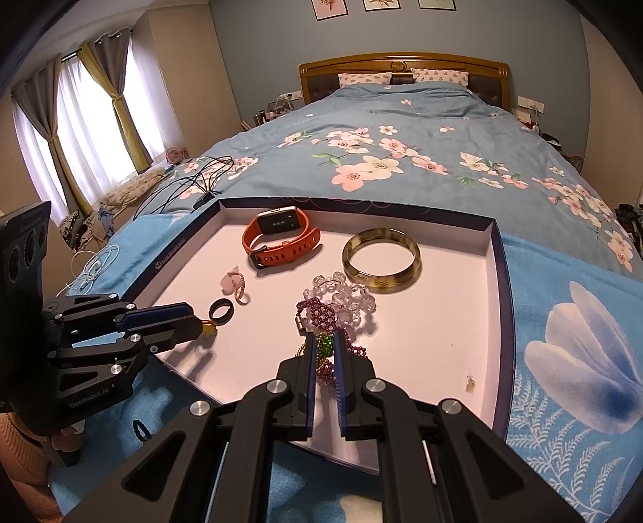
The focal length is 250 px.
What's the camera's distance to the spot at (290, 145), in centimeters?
60.1 cm, roughly.

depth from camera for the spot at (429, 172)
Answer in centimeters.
Approximately 44.2 cm.

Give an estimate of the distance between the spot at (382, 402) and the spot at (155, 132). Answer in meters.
Best guess: 2.926 m.

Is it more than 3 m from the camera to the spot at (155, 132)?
no

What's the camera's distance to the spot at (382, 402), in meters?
About 0.070 m from the camera.

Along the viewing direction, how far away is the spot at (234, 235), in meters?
Approximately 0.263 m.

